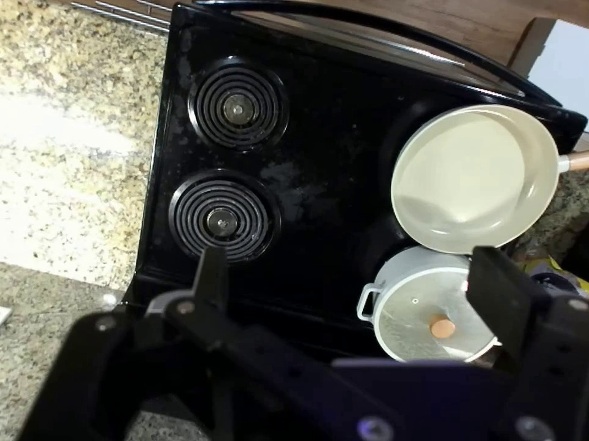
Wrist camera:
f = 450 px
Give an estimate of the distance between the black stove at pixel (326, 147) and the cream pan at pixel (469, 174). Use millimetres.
~278 millimeters

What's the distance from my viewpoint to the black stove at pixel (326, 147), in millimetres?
~851 millimeters

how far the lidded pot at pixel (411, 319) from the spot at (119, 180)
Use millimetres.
~648 millimeters

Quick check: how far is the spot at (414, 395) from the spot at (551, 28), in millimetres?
~1755 millimeters

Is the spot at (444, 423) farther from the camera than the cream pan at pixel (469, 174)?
no

